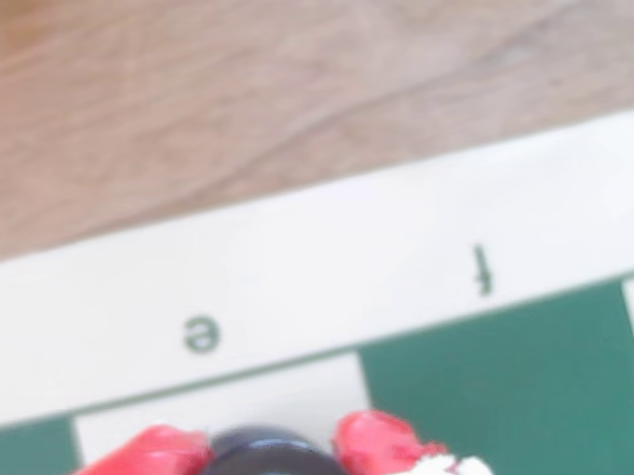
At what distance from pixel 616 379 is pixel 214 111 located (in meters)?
0.07

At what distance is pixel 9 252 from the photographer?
0.507 ft

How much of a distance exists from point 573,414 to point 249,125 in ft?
0.19

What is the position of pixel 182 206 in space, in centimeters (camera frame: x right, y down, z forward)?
(-1.8, -0.4, 15.5)

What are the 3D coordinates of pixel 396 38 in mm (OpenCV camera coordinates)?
(11, -28, 160)

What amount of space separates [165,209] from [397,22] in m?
0.04

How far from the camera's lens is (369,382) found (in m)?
0.15

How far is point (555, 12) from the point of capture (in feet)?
0.53

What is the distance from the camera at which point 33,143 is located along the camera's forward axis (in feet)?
0.52

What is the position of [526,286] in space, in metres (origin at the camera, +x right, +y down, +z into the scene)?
(0.028, 0.007, 0.152)

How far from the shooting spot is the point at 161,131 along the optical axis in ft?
0.52

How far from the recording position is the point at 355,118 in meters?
0.16

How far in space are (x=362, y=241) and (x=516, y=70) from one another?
33 millimetres

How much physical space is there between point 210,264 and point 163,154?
0.02 m

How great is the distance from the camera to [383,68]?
159 millimetres

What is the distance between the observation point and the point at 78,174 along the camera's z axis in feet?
0.51

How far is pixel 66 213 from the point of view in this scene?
15.6 centimetres

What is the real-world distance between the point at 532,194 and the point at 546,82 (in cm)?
1.7
